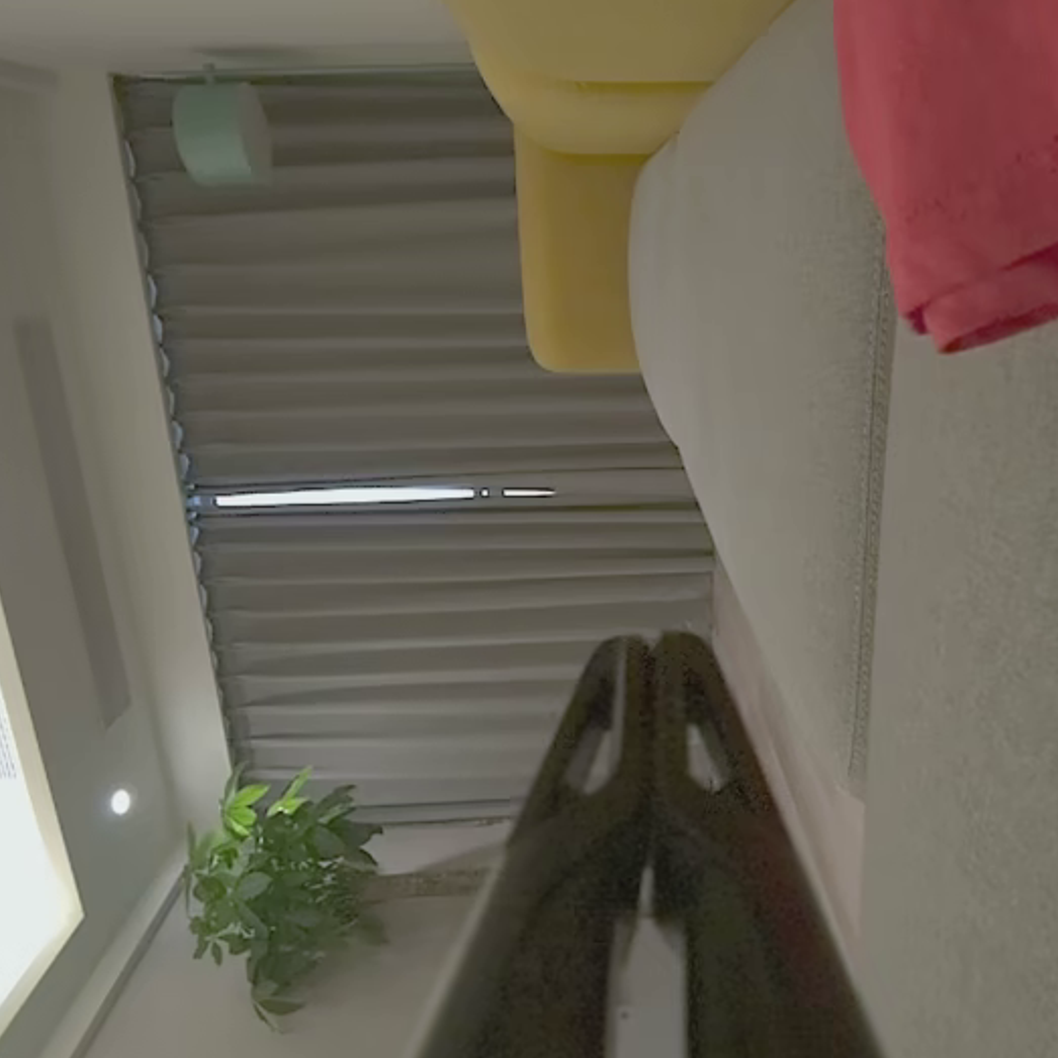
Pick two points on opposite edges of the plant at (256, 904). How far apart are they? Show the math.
True span ~ 70.2 cm
Opposite edges: (196, 955), (356, 822)
Apparent span = sqrt((356 - 196)**2 + (955 - 822)**2) = 208 px
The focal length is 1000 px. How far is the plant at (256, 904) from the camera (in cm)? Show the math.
Depth = focal length * true span / apparent span = 1000 * 70.2 / 208 = 337.5 cm
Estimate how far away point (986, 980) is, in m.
0.281
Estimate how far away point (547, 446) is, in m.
3.754
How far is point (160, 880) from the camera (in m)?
4.011
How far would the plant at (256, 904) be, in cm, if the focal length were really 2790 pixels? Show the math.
Depth = focal length * true span / apparent span = 2790 * 70.2 / 208 = 941.6 cm
